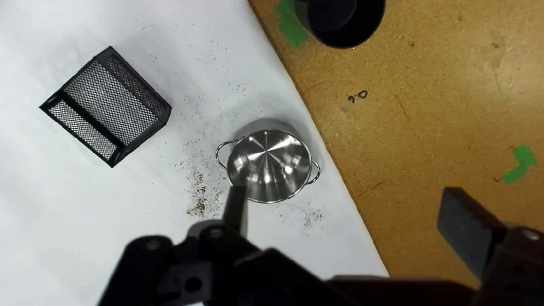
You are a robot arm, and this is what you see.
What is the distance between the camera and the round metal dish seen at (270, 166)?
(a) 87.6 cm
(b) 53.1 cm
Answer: b
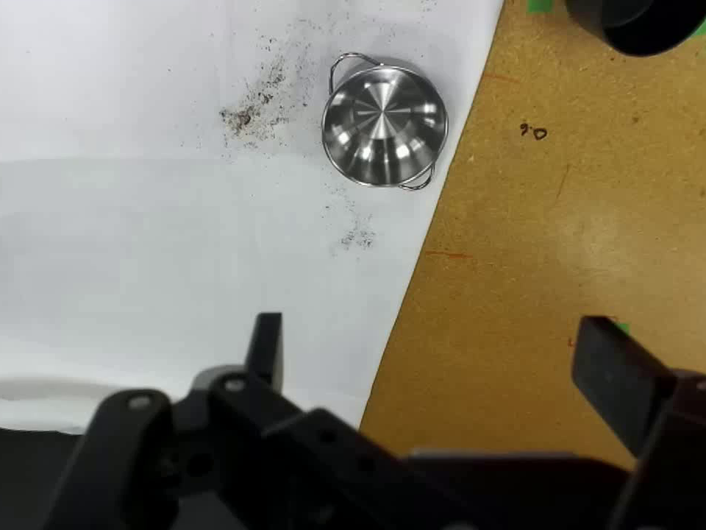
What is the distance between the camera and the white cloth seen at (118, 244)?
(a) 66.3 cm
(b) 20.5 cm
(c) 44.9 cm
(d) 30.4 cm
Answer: a
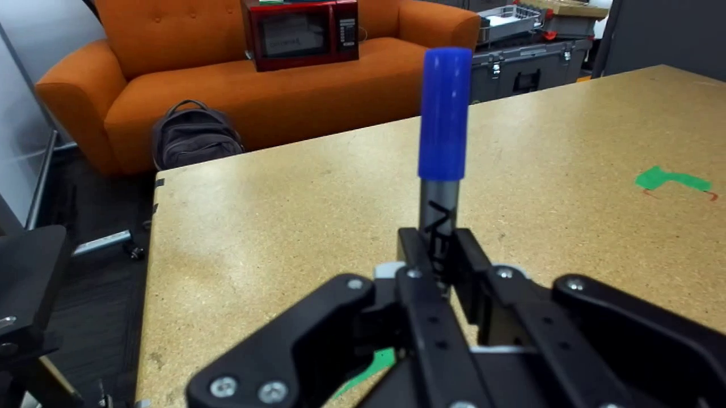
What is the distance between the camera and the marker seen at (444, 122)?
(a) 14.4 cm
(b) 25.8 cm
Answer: a
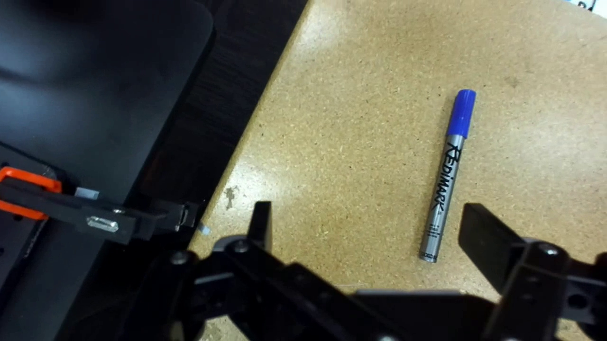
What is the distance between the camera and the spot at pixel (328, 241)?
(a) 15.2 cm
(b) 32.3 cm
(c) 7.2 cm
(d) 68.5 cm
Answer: b
